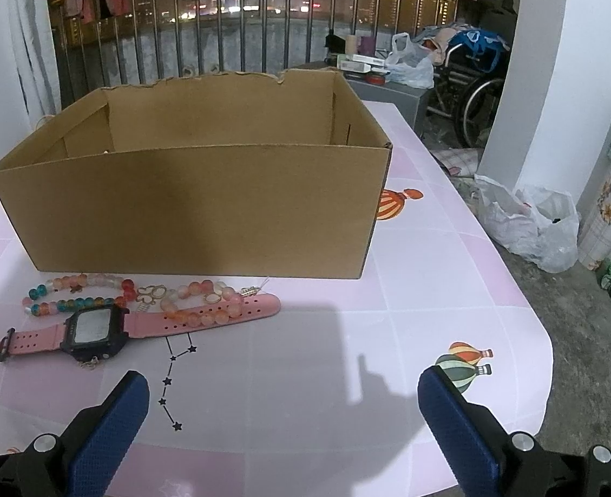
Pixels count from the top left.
The depth of point 401,81 exceeds that of point 276,404 by 98 cm.
Of point 122,481 and point 444,452, the one in front from the camera's view is point 444,452.
Of point 450,185 and point 293,365, the camera is closer to point 293,365.
Along the camera's viewing axis, point 328,301 is 24 cm out.
Taking depth into account, point 401,81 and point 328,301 are 121 cm apart.
